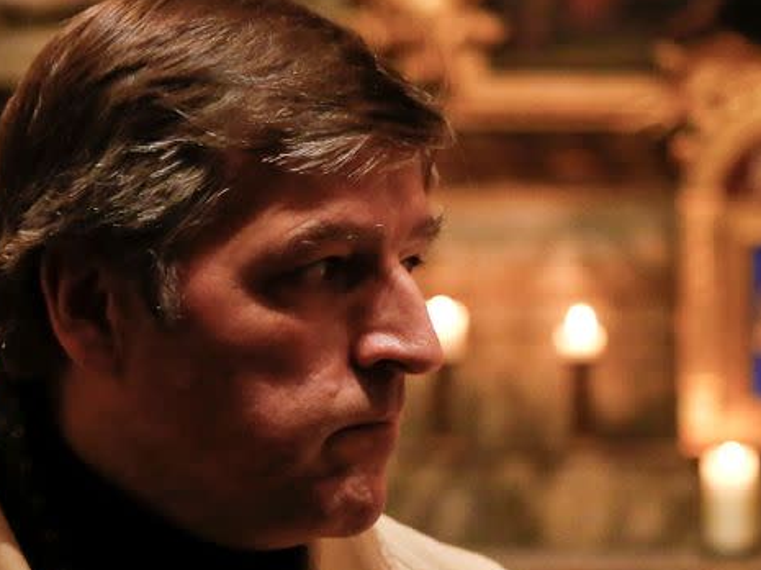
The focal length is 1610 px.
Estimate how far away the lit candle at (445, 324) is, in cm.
419.1
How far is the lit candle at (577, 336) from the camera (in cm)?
413.3
